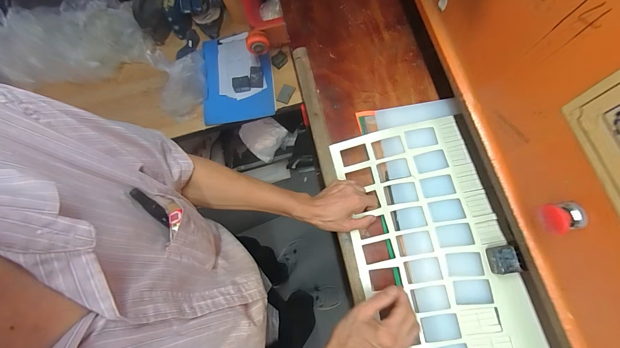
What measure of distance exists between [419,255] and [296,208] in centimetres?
23.1

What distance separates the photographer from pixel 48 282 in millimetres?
182

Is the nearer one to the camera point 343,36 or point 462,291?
point 462,291

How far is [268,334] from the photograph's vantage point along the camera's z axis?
0.627 metres

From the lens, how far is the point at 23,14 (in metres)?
0.874

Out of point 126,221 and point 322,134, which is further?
point 322,134

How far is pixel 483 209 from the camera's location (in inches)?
19.94

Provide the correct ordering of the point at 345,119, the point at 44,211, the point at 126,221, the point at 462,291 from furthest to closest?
the point at 345,119 → the point at 462,291 → the point at 126,221 → the point at 44,211

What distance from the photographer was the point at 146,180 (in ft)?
1.064

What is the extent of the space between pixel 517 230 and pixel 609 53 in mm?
263

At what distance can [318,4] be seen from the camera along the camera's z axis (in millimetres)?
722

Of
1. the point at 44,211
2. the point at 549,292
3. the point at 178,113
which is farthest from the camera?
the point at 178,113

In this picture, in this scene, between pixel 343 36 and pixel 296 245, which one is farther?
pixel 296 245

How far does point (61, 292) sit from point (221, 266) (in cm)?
23.4

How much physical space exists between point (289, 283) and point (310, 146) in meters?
0.659

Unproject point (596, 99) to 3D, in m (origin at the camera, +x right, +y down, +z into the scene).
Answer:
(0.281, -0.073, 0.280)

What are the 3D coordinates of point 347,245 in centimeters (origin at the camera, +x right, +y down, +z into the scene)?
(6.9, 13.4, 53.1)

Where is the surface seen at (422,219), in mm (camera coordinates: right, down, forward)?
(204, 83, 517)

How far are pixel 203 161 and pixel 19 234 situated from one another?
30.3cm

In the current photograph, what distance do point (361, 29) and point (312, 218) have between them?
0.486 m

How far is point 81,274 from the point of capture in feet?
0.627

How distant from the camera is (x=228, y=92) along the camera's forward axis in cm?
90.1

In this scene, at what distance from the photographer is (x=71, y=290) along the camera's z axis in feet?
0.618
